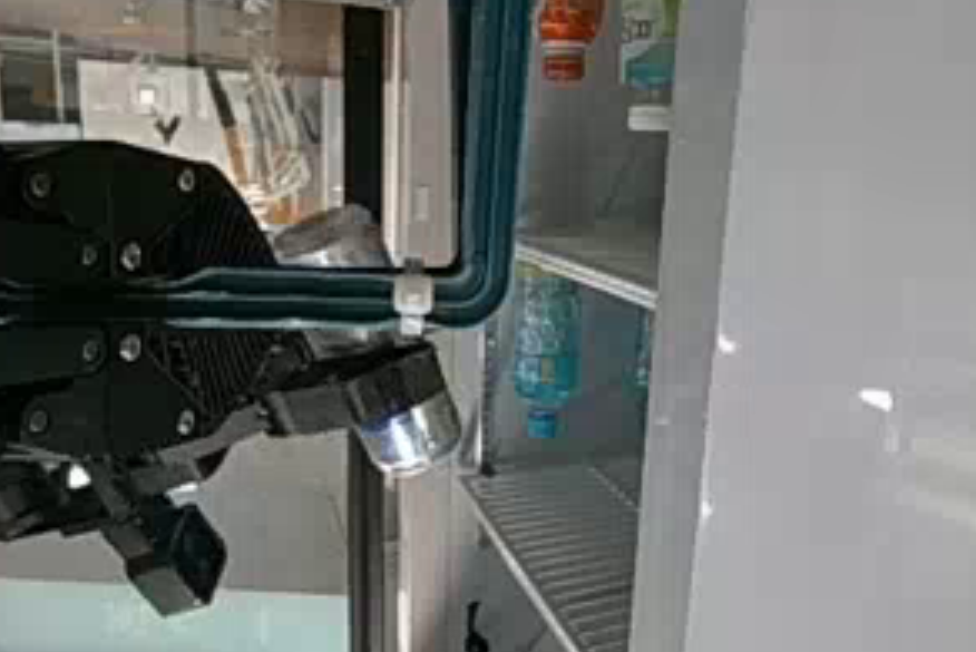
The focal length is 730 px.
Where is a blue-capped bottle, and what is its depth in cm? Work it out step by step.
Pixel: (546, 309)
Endpoints: (515, 350), (575, 353)
Size in pixels = sqrt((575 - 515)**2 + (353 - 350)**2) = 60 px
Physical size ~ 6.0 cm
Distance from the camera = focal length * physical size / size in pixels = 730 * 6.0 / 60 = 73.0 cm
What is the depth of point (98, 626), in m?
0.898
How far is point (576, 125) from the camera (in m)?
0.802
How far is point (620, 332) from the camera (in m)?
0.872
